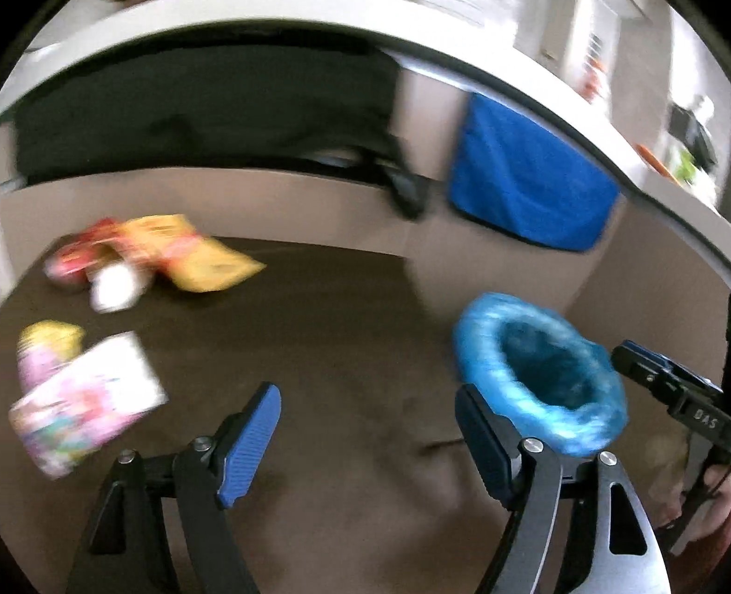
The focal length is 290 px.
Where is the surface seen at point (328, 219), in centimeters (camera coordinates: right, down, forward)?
(-4.7, -9.8, 35.3)

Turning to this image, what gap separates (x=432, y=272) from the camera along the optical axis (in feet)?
1.384

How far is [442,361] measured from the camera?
0.862ft

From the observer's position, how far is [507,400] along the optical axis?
23.6cm

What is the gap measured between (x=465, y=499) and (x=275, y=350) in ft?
0.621

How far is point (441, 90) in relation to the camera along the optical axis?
0.260 m

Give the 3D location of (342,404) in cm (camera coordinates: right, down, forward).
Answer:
(-1.7, 8.0, 20.2)

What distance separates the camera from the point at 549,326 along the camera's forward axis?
37.1 centimetres

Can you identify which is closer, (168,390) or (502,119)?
(168,390)

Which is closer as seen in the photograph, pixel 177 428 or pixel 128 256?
pixel 177 428

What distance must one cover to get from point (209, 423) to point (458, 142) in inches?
14.72

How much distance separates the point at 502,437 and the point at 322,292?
247 mm

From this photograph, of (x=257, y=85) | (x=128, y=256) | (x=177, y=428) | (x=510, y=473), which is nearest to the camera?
(x=510, y=473)

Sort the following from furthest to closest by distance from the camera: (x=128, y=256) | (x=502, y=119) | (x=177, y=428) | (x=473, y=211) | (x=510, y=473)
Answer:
(x=473, y=211)
(x=502, y=119)
(x=128, y=256)
(x=177, y=428)
(x=510, y=473)

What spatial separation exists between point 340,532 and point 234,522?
64 mm

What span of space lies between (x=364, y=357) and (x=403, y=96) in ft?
0.927

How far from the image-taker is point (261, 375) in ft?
0.666

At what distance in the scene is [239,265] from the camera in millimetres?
294

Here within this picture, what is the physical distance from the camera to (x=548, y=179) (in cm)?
32.3

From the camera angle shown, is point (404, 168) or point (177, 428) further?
point (404, 168)

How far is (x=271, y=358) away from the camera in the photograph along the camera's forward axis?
0.218 meters

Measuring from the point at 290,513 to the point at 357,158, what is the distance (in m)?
0.341

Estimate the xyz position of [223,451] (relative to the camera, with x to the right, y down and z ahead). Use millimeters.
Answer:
(-41, 44, 66)
